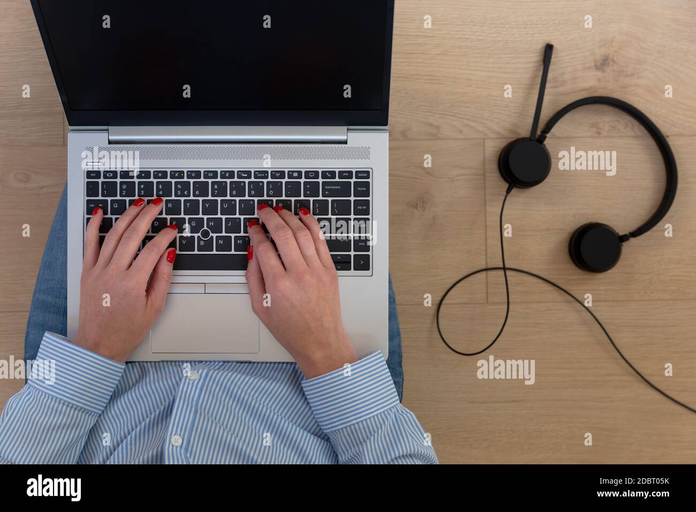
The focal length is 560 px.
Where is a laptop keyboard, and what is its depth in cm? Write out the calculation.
Pixel: (235, 206)
Opposite edges: (87, 200), (371, 217)
Apparent span = √((371 − 87)² + (217 − 200)²) = 285 px
True span ≈ 28.5 cm
Depth = focal length × true span / apparent span = 560 × 28.5 / 285 = 56.0 cm
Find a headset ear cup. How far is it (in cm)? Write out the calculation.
Pixel: (595, 247)
Opposite edges: (568, 245), (621, 249)
Apparent span = √((621 − 568)² + (249 − 245)²) = 53 px
True span ≈ 6.5 cm
Depth = focal length × true span / apparent span = 560 × 6.5 / 53 = 68.7 cm
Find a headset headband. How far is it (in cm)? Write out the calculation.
Pixel: (655, 136)
Opposite edges: (584, 97), (672, 202)
Apparent span = √((672 − 584)² + (202 − 97)²) = 137 px
True span ≈ 17.1 cm
Depth = focal length × true span / apparent span = 560 × 17.1 / 137 = 69.9 cm
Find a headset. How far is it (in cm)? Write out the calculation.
Pixel: (537, 168)
Opposite edges: (543, 53), (627, 239)
Apparent span = √((627 − 543)² + (239 − 53)²) = 204 px
True span ≈ 25.0 cm
Depth = focal length × true span / apparent span = 560 × 25.0 / 204 = 68.6 cm
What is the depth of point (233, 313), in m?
0.563
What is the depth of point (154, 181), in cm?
56.1
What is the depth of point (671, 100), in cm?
71.9
